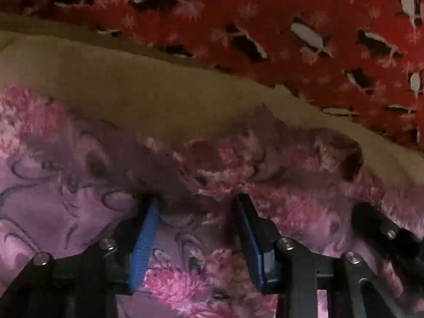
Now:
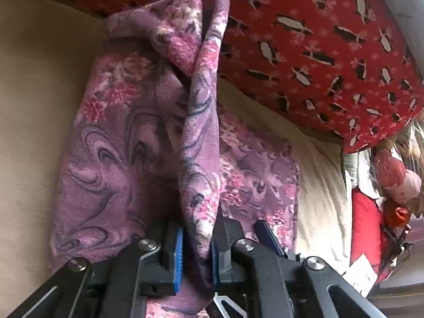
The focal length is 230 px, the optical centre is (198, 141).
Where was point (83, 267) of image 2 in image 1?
on the gripper
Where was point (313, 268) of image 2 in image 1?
on the gripper
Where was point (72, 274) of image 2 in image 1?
on the gripper
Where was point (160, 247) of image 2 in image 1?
on the gripper
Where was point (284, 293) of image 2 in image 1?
on the gripper
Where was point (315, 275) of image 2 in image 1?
on the gripper
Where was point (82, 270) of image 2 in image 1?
on the gripper
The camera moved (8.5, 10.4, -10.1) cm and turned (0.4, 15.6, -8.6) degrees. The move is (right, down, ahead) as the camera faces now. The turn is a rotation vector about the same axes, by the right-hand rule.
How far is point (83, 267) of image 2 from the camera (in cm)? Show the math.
In image 1: it moves with the camera, so can't triangulate
Depth ≈ 6.2 cm
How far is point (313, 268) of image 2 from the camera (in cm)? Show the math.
In image 1: it moves with the camera, so can't triangulate
Depth ≈ 6.2 cm
